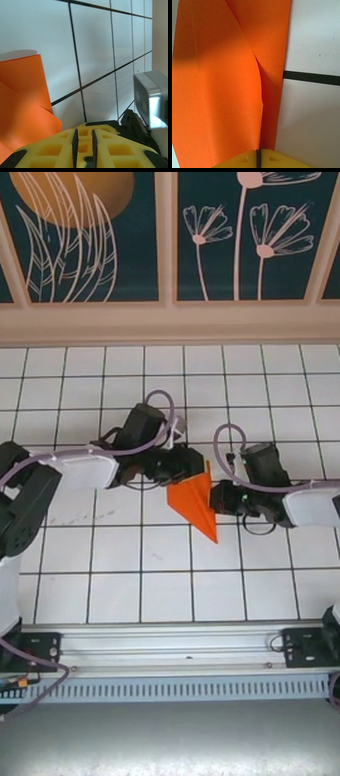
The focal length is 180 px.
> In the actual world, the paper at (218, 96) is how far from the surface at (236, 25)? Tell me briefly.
About 4.1 centimetres.
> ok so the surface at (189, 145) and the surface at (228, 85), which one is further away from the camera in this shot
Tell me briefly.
The surface at (189, 145) is more distant.
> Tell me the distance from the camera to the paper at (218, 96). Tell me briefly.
Estimated at 10.7 centimetres.
